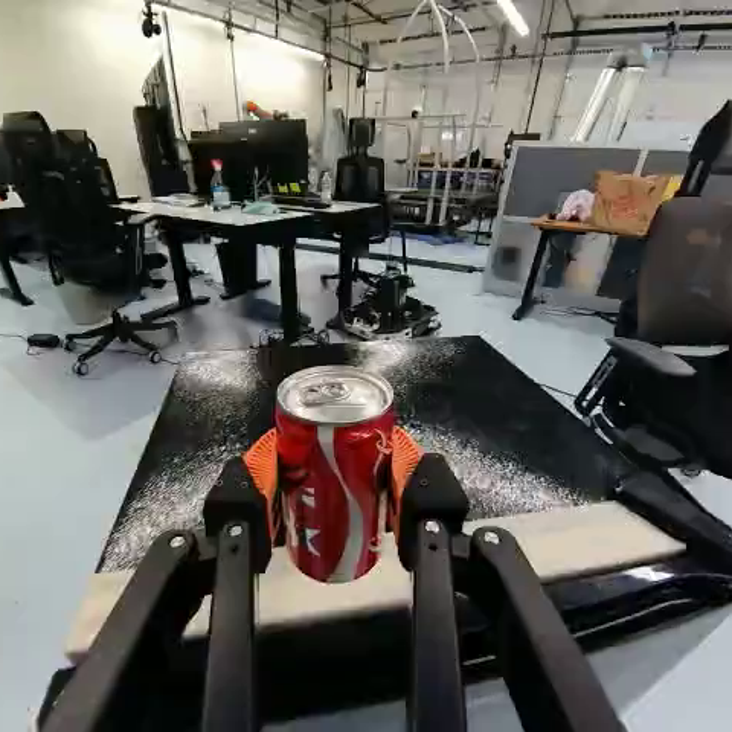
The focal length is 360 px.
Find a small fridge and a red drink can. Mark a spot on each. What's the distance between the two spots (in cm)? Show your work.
Small fridge: at (473, 404), depth ≈ 42.8 cm
Red drink can: at (336, 476), depth ≈ 15.7 cm
Gap across the image ≈ 16.3 cm
Depth gap = 42.8 - 15.7 = 27.1 cm
Total distance = sqrt(gap across the image^2 + depth gap^2) = sqrt(16.3^2 + 27.1^2) = 31.6 cm
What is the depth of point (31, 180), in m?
1.460
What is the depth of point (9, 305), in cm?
292.2
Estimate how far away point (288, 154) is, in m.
2.062
